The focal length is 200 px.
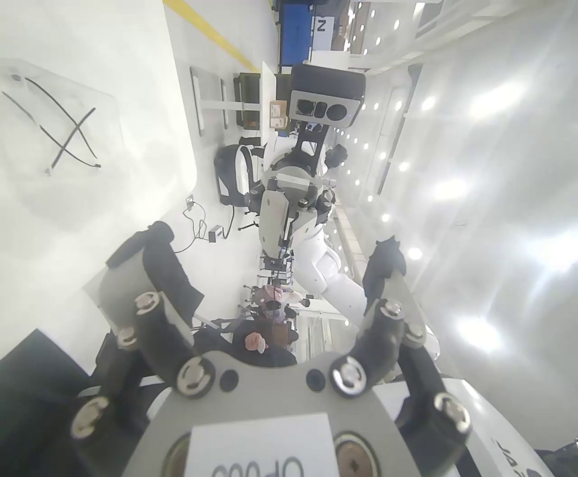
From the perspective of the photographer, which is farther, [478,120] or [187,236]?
[478,120]

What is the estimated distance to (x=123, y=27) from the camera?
11.47 inches

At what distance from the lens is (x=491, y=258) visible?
10.562 ft

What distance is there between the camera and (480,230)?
11.098 ft

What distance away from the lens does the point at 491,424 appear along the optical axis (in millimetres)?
297

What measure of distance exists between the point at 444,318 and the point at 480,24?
525.7 cm

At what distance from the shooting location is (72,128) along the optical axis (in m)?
0.24

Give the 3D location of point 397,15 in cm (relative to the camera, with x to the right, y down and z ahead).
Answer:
(282.8, -524.0, 476.4)

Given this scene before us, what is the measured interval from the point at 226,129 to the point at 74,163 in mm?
2524

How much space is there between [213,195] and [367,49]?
20.713 feet

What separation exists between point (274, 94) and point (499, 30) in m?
4.36

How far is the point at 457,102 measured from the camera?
3.85m

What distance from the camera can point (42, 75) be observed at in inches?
8.07

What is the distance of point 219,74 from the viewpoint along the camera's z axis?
2134 mm

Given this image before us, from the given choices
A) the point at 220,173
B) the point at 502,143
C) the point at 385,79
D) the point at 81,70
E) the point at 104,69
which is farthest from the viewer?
the point at 385,79

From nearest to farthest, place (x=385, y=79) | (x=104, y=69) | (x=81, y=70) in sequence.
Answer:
(x=81, y=70)
(x=104, y=69)
(x=385, y=79)

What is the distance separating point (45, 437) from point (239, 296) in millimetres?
3355

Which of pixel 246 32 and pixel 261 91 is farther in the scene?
pixel 246 32

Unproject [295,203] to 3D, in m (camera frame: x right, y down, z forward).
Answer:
(0.020, -0.036, 0.217)

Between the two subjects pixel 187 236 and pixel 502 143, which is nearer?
pixel 187 236

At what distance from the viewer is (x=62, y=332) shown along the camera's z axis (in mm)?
526

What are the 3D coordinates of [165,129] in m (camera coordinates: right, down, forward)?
(-0.223, -0.213, 0.400)

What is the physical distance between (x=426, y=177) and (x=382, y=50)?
12.356 feet
